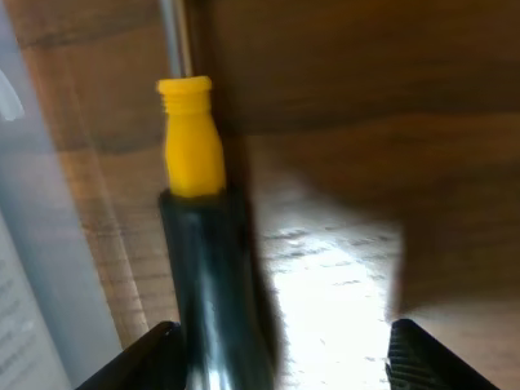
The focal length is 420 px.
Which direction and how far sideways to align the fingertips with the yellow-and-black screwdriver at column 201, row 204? Estimate: 1.6 centimetres to the left.
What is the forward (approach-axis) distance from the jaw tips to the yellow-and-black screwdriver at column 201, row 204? Something like 0.7 centimetres.
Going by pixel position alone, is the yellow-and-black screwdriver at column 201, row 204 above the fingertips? Yes.
